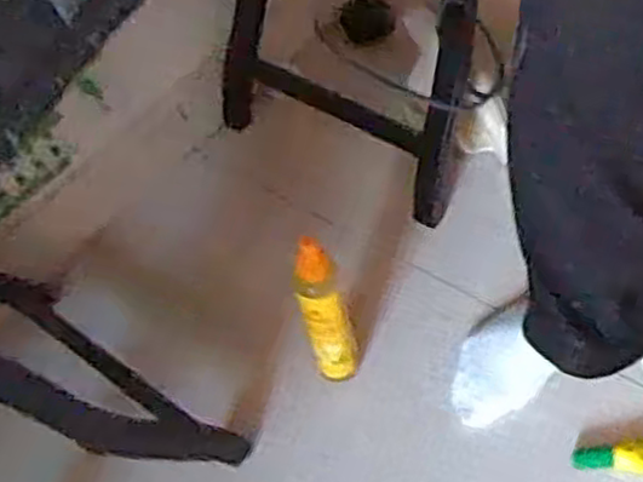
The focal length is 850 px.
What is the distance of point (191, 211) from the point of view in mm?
1081

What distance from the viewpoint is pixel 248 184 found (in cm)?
111.8

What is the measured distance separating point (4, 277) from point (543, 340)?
0.544 meters

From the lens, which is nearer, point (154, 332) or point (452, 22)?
point (452, 22)

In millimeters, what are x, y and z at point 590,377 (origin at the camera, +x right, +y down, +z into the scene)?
(268, 136, 821)

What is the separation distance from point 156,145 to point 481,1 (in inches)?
16.85

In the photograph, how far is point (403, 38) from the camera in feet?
3.795

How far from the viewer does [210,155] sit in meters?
1.082

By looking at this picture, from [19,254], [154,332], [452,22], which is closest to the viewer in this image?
[452,22]

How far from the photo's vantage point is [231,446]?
0.849 m

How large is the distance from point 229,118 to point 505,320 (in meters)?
0.448

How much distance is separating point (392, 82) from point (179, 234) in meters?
0.354

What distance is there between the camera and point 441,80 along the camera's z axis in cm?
87.1

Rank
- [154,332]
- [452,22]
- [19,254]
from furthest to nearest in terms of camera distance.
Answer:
[154,332] → [19,254] → [452,22]

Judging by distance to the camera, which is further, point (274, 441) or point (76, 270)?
point (76, 270)

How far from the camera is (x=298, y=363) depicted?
0.879 m

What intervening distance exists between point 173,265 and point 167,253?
0.017 meters

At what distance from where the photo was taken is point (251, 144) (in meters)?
1.112

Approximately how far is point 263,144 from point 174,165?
0.126 metres

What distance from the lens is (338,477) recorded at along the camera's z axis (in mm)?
844

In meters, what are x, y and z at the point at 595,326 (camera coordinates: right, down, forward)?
(0.271, 0.084, 0.813)

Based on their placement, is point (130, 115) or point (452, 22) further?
point (130, 115)

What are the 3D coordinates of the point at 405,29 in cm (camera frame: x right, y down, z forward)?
(11.7, -29.4, 115.8)
